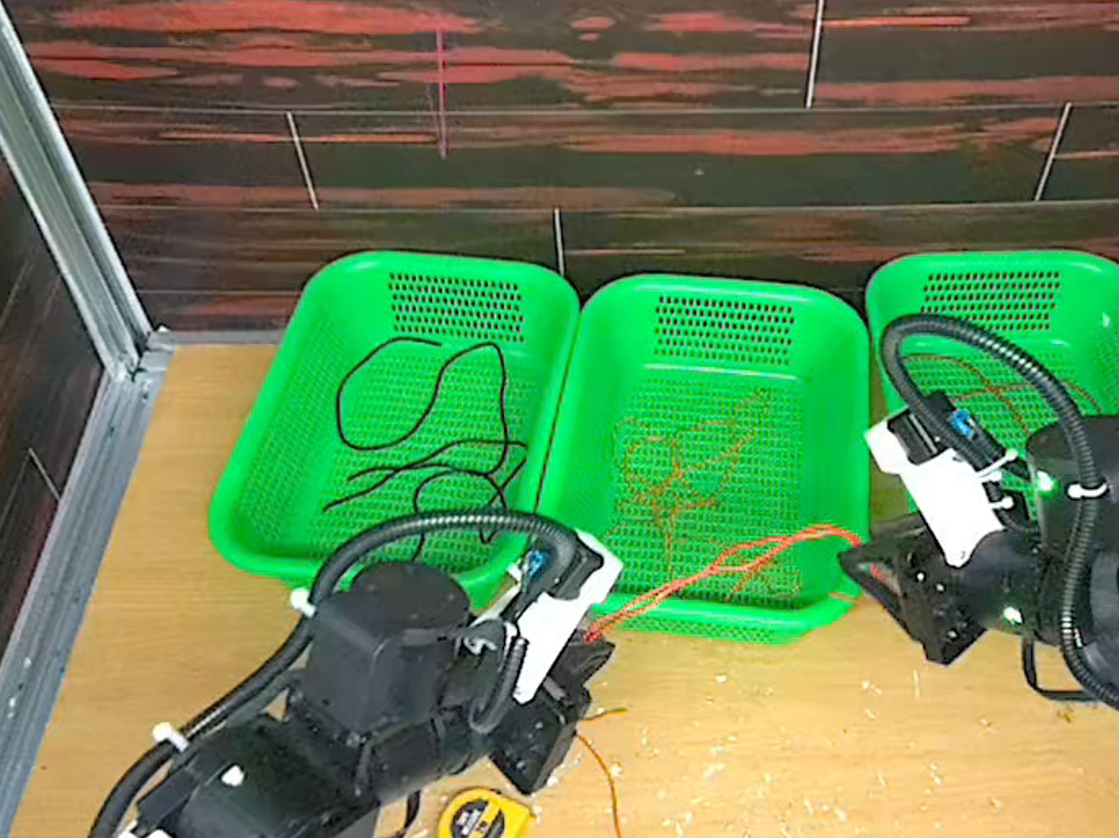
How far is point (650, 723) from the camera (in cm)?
96.1
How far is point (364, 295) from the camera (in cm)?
116.3
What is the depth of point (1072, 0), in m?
0.955
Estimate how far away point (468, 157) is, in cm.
106.3
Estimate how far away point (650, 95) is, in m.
1.017
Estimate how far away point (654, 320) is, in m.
1.155
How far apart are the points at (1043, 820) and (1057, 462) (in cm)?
44.1
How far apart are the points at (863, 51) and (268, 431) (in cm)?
59.8
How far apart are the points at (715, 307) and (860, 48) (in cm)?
27.2
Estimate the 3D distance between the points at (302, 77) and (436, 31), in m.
0.129
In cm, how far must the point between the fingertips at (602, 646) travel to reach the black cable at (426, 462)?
43.1
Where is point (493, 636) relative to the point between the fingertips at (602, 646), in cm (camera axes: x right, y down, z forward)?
-5.8, -1.8, -8.0
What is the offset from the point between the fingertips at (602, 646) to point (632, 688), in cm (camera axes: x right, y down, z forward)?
1.6, 7.4, 24.5
